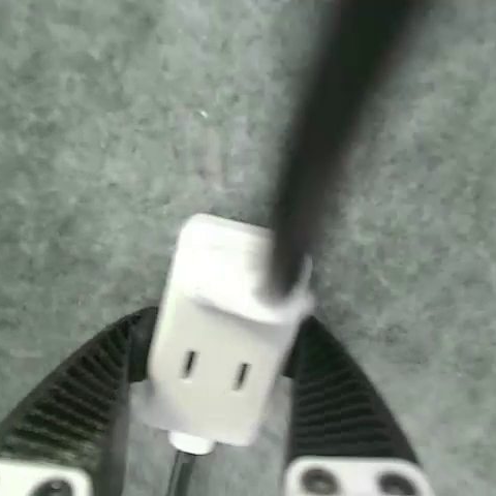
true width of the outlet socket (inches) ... 1.3
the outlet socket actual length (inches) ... 2.4
